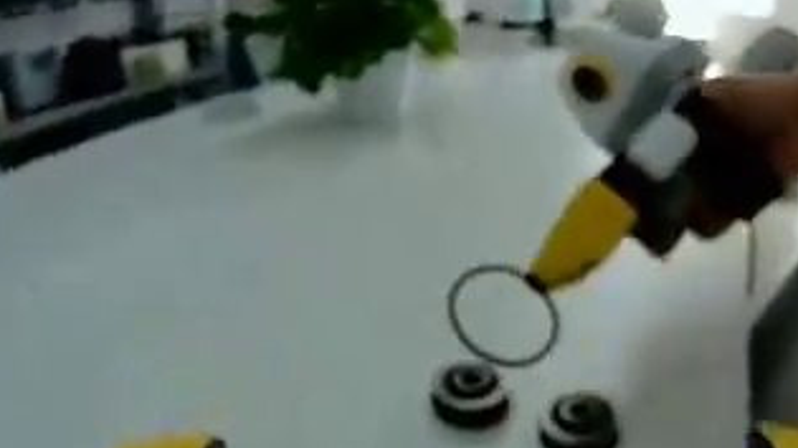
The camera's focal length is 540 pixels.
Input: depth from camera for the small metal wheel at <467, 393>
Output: 276 millimetres
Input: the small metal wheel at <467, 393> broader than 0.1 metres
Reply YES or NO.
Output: NO
